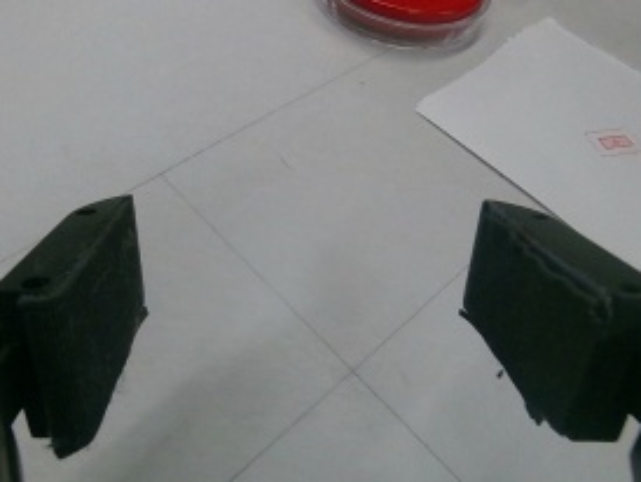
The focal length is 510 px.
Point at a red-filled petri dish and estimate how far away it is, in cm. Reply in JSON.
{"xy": [401, 22], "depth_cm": 21.1}
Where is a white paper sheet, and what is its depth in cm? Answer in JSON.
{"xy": [628, 160], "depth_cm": 19.6}
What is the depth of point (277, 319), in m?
0.147
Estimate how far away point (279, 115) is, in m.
0.191
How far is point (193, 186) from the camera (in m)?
0.170
